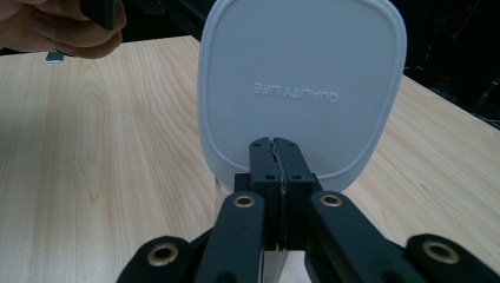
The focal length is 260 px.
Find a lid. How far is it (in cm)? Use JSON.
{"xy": [302, 57], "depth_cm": 9.2}
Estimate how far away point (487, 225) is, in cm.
23.2
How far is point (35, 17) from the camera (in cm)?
14.7
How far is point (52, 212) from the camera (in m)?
0.21
